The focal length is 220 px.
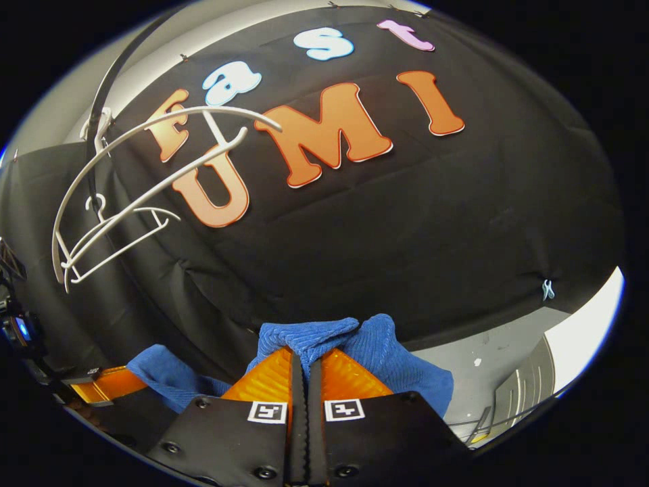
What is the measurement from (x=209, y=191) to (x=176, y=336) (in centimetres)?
69.0

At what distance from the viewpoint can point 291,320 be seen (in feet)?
3.212

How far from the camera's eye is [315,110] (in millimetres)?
563

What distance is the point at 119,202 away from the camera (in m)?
0.622

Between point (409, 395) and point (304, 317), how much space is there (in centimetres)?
95.8

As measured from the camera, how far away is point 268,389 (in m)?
0.079

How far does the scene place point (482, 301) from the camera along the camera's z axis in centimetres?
81.8

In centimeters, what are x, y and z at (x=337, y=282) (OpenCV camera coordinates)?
(5.4, 17.4, 84.0)

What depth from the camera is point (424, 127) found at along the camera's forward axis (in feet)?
1.844

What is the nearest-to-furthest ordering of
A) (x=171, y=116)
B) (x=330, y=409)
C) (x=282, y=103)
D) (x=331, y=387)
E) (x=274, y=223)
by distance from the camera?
(x=330, y=409) < (x=331, y=387) < (x=171, y=116) < (x=282, y=103) < (x=274, y=223)

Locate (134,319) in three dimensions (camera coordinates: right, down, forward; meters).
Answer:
(-0.691, 0.318, 0.511)

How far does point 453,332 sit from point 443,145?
1025 mm

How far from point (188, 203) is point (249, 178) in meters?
0.303

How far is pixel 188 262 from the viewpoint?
0.803 metres

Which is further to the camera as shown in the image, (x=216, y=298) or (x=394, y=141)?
(x=216, y=298)

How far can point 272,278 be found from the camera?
86.4cm

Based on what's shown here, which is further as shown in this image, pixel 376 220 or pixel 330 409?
pixel 376 220

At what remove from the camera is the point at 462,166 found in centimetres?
59.8

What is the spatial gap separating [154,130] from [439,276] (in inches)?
55.42

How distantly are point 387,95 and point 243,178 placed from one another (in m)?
0.598

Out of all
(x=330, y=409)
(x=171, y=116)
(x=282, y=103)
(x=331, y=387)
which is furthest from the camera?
(x=282, y=103)

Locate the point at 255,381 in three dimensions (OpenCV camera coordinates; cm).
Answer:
(-3.3, 8.0, 8.4)

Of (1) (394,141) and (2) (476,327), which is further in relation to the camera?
(2) (476,327)
